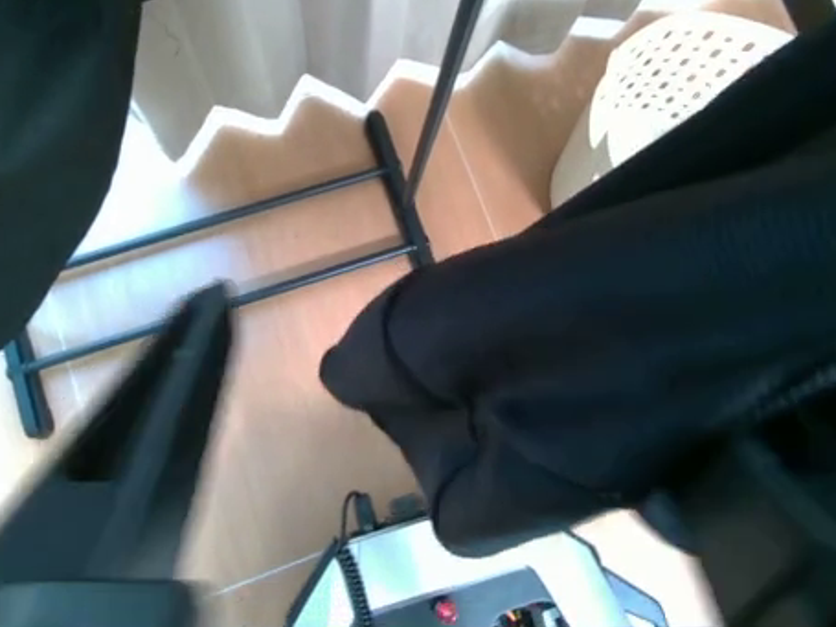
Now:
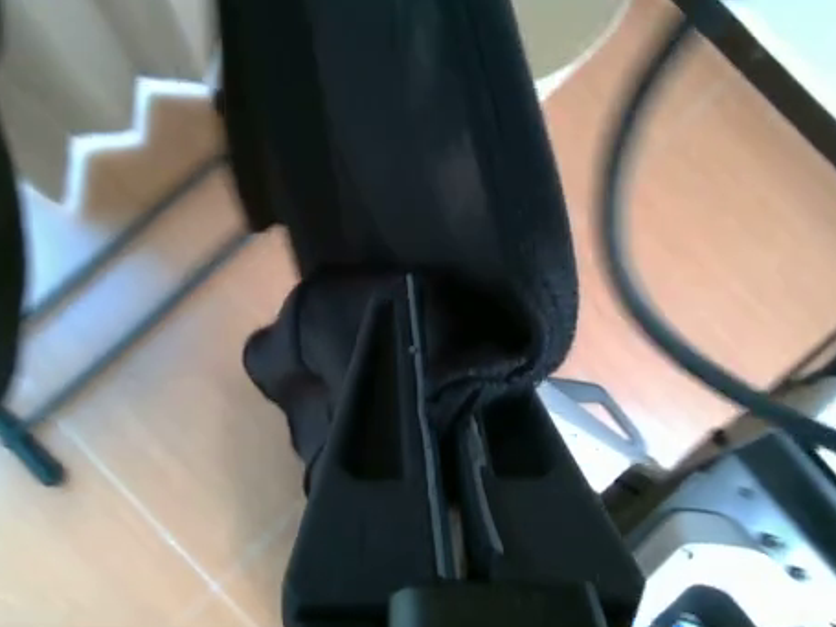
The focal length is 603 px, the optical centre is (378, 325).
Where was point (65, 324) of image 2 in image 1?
[124, 279]
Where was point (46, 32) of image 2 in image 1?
out of view
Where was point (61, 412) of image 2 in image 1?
[78, 365]
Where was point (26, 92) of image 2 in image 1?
[192, 43]
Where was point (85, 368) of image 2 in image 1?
[122, 331]
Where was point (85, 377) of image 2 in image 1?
[118, 341]
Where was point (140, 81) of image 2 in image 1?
[304, 80]
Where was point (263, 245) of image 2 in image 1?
[352, 285]
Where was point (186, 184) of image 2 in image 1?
[303, 194]
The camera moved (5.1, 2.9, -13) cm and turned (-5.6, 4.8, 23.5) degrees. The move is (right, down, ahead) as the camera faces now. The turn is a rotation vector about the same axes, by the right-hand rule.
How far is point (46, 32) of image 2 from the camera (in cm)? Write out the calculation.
Match in image 1: out of view, so can't triangulate
Depth ≈ 88.2 cm
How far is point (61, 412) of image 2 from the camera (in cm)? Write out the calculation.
Match in image 1: (78, 365)
Lens distortion: small
Corrected for the turn = (78, 365) rotated by (5.6, -4.8, -23.5) degrees = (48, 439)
Disparity in y = 439 − 412 = 27 px
Pixels from centre = 439 − 325 = 114 px
Depth = (focal length × move down − pixels from centre × move ahead) / disparity = (603 × 2.9 − 114 × (-13)) / 27 = (1748.7 − (-1482)) / 27 = 3230.7 / 27 = 119.7 cm
